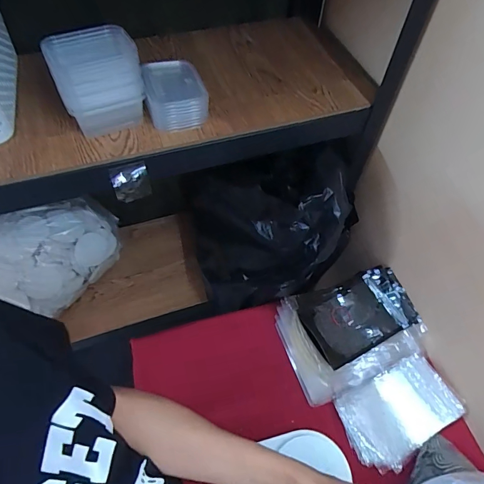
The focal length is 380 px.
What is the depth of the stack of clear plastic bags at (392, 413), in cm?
60.3
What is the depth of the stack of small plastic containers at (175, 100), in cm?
56.0
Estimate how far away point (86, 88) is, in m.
0.48
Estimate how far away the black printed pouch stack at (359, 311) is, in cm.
69.1
